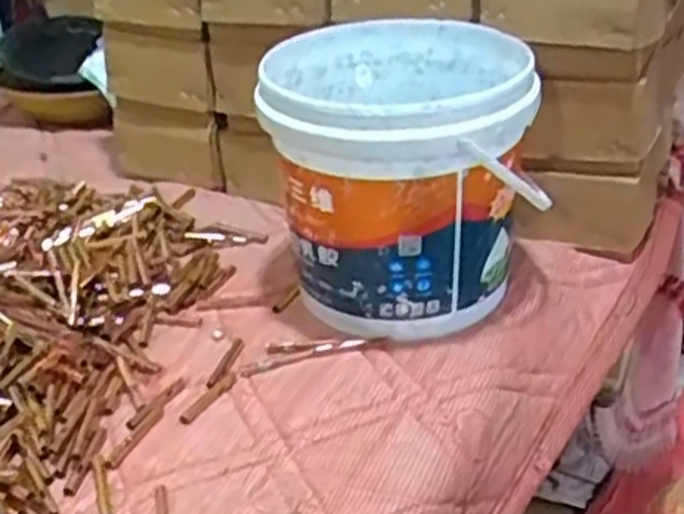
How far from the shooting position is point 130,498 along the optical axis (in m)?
0.544

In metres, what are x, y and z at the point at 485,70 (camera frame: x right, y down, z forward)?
(0.117, -0.153, 0.709)

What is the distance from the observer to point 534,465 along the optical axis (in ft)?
2.167

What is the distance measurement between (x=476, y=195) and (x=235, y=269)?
24.8cm

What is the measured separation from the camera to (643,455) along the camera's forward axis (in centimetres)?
111.5

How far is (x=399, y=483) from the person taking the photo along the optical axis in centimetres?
53.3

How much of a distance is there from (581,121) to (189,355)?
37.3cm

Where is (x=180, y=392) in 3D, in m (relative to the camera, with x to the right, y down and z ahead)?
(-0.116, 0.097, 0.627)

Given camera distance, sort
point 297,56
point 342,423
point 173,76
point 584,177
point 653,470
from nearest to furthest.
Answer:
point 342,423, point 297,56, point 584,177, point 173,76, point 653,470

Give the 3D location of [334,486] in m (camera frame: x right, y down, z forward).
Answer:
(-0.005, 0.143, 0.535)

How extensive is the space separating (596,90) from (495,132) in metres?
0.161

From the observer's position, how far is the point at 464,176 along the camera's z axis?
60.4 centimetres

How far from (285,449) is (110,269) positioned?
0.255 metres

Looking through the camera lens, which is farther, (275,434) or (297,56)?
(297,56)

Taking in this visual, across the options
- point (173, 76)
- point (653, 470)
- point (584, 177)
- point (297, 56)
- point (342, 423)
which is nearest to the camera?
point (342, 423)

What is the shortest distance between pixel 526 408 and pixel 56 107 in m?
0.690

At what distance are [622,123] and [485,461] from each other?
312 mm

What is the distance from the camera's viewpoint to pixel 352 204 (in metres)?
0.615

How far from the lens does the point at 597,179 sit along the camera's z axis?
76.1 centimetres

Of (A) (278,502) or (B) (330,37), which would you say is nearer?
(A) (278,502)

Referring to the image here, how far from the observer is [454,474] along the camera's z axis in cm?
55.2

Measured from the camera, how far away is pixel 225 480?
55.2 centimetres

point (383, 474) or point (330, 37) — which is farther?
point (330, 37)
